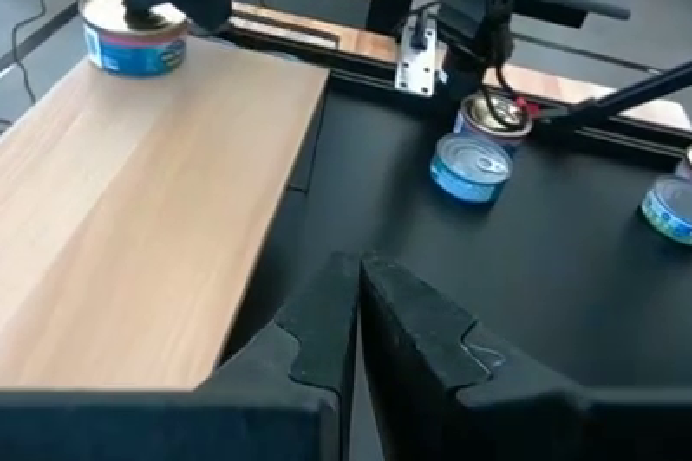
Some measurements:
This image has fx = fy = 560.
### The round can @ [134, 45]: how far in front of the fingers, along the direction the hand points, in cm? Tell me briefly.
About 34.7 centimeters along the axis.

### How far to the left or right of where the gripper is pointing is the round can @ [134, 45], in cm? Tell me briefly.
My estimate is 14.5 centimeters to the left.

